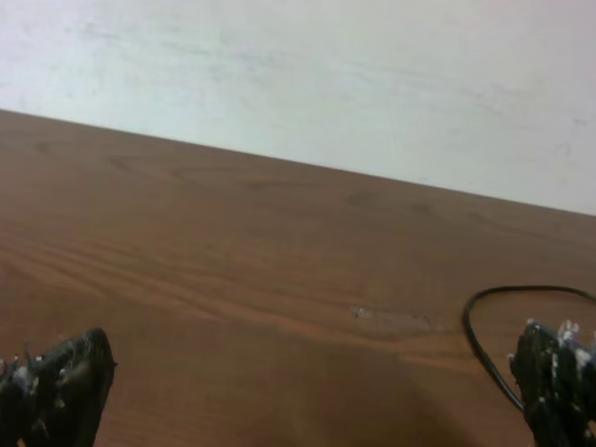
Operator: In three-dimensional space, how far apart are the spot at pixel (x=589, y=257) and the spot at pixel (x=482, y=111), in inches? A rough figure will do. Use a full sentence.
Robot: The straight-line distance between the spot at pixel (x=589, y=257) and the spot at pixel (x=482, y=111) is 9in.
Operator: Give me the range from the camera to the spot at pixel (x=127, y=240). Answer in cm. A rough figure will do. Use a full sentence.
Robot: Looking through the camera, the spot at pixel (x=127, y=240) is about 41cm away.
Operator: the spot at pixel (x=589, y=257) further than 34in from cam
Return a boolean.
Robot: false
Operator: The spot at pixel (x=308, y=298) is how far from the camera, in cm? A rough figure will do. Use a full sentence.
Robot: The camera sees the spot at pixel (x=308, y=298) at a depth of 37cm.
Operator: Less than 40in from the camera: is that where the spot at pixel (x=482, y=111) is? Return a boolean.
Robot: true
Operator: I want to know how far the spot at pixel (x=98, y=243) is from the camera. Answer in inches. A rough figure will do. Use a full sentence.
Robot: The depth of the spot at pixel (x=98, y=243) is 16in.
